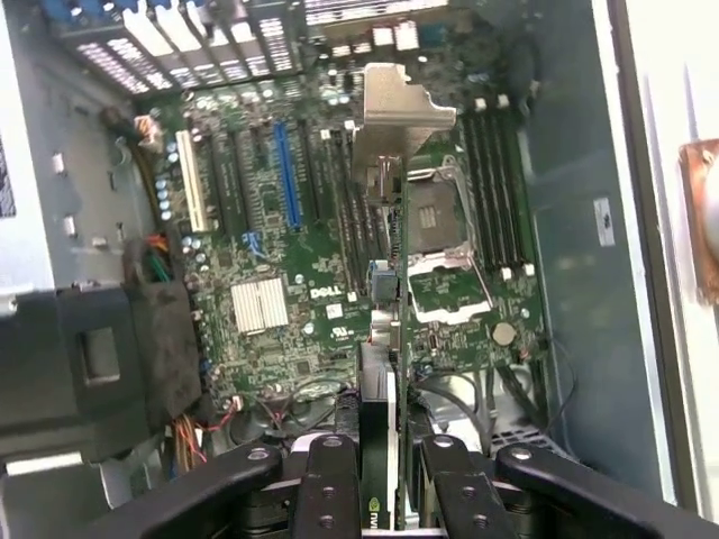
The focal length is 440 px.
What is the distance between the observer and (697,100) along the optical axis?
41.9cm

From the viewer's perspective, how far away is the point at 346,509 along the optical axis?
0.255 feet

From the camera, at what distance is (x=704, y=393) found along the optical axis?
42.9 cm

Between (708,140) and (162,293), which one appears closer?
(162,293)

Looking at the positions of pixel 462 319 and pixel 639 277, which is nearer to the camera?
pixel 639 277

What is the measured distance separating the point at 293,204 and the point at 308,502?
32.0 centimetres

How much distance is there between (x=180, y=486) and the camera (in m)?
0.085

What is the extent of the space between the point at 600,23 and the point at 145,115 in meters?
0.350

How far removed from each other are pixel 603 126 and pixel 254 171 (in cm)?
26.9

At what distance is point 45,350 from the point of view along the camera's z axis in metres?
0.240

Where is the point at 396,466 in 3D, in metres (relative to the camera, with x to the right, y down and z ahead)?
(0.011, 0.056, 0.128)

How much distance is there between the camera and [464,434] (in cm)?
31.6

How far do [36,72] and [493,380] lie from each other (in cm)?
41.6

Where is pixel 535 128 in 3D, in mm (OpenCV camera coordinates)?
(147, -122, 366)

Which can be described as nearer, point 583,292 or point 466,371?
point 583,292

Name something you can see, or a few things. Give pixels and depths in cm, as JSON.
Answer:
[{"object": "gpu", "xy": [383, 382], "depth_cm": 13.8}, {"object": "green motherboard", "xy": [281, 258], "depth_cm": 39.0}, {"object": "silver metal bracket", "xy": [399, 108], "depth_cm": 11.7}, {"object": "open silver processor socket", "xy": [443, 243], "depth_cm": 39.2}]

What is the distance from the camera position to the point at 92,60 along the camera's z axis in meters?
0.308

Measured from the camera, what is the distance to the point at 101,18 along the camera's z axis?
10.74 inches
